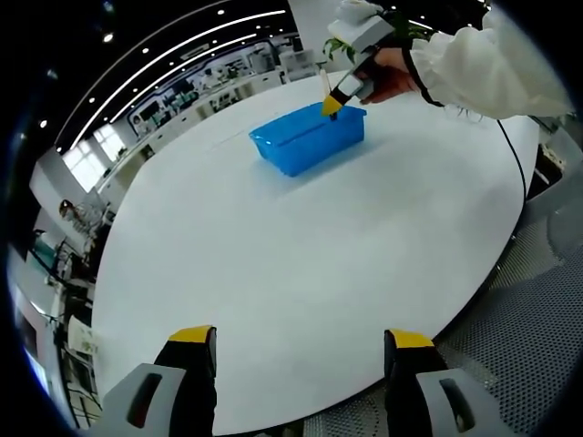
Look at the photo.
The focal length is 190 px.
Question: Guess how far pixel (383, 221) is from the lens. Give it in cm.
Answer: roughly 18.8 cm

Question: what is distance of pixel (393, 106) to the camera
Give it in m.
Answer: roughly 0.363 m

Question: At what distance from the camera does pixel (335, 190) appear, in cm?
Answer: roughly 22.9 cm

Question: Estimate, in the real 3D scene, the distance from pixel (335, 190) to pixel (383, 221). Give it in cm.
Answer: roughly 7.3 cm

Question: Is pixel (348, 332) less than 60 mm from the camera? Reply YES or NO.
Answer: NO

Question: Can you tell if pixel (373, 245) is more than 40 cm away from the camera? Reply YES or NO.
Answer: NO

